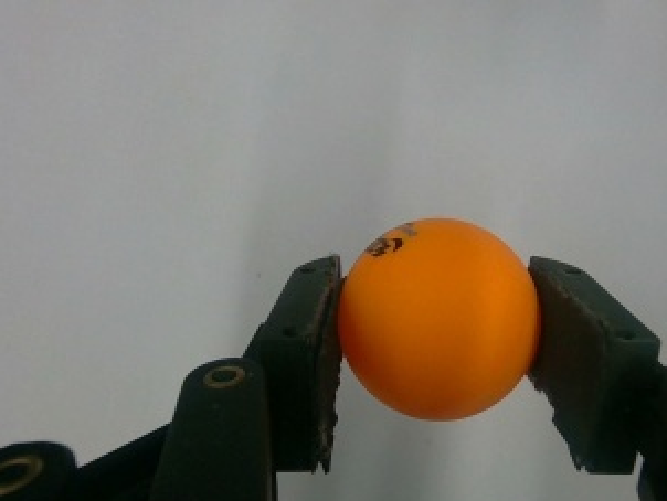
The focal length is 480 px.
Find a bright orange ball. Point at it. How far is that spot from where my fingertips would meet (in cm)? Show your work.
Where the fingertips would meet: pixel (434, 296), depth ~ 11.4 cm
Bright orange ball: pixel (436, 305), depth ~ 7.4 cm
Ahead = object depth - fingertip depth = 7.4 - 11.4 = -4.0 cm
Right of the fingertips ~ -0.3 cm
Down from the fingertips ~ -0.1 cm
Straight-line distance = sqrt(ahead**2 + right**2 + down**2) = sqrt((-4.0)**2 + (-0.3)**2 + (-0.1)**2) = 4.0 cm
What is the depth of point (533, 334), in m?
0.081
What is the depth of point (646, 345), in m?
0.062
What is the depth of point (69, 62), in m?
0.280
